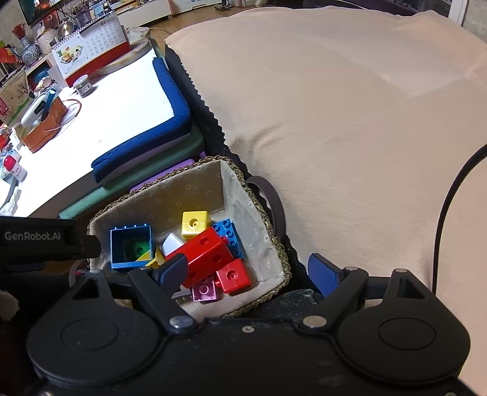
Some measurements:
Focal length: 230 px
Query: Which side should I shove the beige cover located at (349,121) from, right or left, so it slides out of the frame across the more distant side edge?
a: right
b: left
Result: a
Query: If I add a logo on one half, which half keeps it off the blue frame block located at (131,245), right or left?
a: left
b: right
Result: b
Query: If the image were wrongly displayed as its mirror image, which way would one look from the blue frame block located at (131,245) to find the small red block located at (233,275), right or left?
a: right
b: left
Result: b
Query: If you scatter-plot the objects' pixel coordinates on matplotlib's default y-up axes without inverting them, which of the yellow cube located at (194,224) or the pink brick located at (205,290) is plotted lower?
a: the pink brick
b: the yellow cube
Result: b
